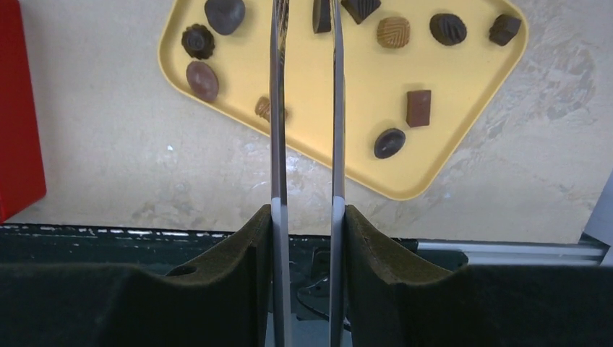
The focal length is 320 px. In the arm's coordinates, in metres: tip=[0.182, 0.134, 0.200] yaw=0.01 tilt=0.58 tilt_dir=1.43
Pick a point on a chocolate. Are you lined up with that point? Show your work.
Chocolate: pixel (447, 28)
Spot straight below the gripper: (294, 136)
Offset right in the picture ~ 0.144 m
Offset up in the picture ~ 0.103 m
Picture right, in the arm's axes = (cos(yaw), sin(yaw)) = (cos(0.01), sin(0.01)) = (1.000, 0.010)
Picture up, in the arm's axes = (-sin(yaw), cos(yaw)) = (-0.010, 1.000)
Move = offset right * picture right + offset up * picture up = 0.144 * (1.000, 0.010) + 0.103 * (-0.010, 1.000) = (0.143, 0.104) m
New position = tip + move = (0.182, 0.134) + (0.143, 0.104) = (0.325, 0.238) m
Distance to move = sqrt(0.143**2 + 0.104**2) = 0.177 m
Lined up (within 0.02 m)? 0.177 >= 0.02, so no
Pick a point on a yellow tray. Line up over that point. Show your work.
Yellow tray: pixel (463, 70)
Spot straight below the gripper: (294, 136)
Offset right in the picture ~ 0.174 m
Offset up in the picture ~ 0.065 m
Picture right, in the arm's axes = (cos(yaw), sin(yaw)) = (cos(0.01), sin(0.01)) = (1.000, 0.010)
Picture up, in the arm's axes = (-sin(yaw), cos(yaw)) = (-0.010, 1.000)
Move = offset right * picture right + offset up * picture up = 0.174 * (1.000, 0.010) + 0.065 * (-0.010, 1.000) = (0.173, 0.067) m
New position = tip + move = (0.182, 0.134) + (0.173, 0.067) = (0.355, 0.201) m
Distance to move = sqrt(0.173**2 + 0.067**2) = 0.186 m
Lined up before the move (within 0.02 m)? 0.186 >= 0.02, so no
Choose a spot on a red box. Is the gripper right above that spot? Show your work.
Red box: pixel (22, 173)
Spot straight below the gripper: (294, 136)
Offset right in the picture ~ -0.256 m
Offset up in the picture ~ -0.023 m
Picture right, in the arm's axes = (cos(yaw), sin(yaw)) = (cos(0.01), sin(0.01)) = (1.000, 0.010)
Picture up, in the arm's axes = (-sin(yaw), cos(yaw)) = (-0.010, 1.000)
Move = offset right * picture right + offset up * picture up = -0.256 * (1.000, 0.010) + (-0.023) * (-0.010, 1.000) = (-0.256, -0.026) m
New position = tip + move = (0.182, 0.134) + (-0.256, -0.026) = (-0.074, 0.108) m
Distance to move = sqrt((-0.256)**2 + (-0.026)**2) = 0.257 m
Lined up (within 0.02 m)? 0.257 >= 0.02, so no
